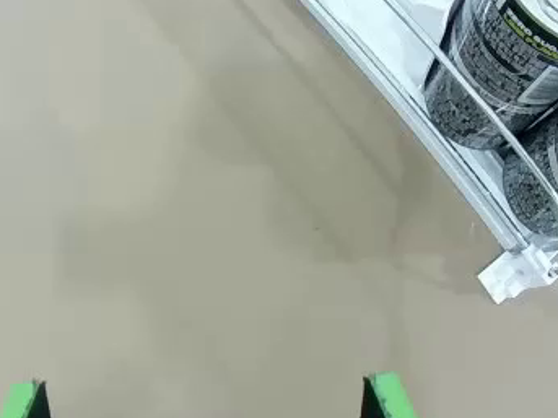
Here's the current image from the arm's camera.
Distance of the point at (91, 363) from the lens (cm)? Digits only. 25.6
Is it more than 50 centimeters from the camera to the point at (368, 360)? Nope.
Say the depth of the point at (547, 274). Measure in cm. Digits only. 23.0
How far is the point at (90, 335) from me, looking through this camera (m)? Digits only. 0.259
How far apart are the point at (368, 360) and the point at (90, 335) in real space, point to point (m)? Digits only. 0.129
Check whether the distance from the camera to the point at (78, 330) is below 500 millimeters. Yep.
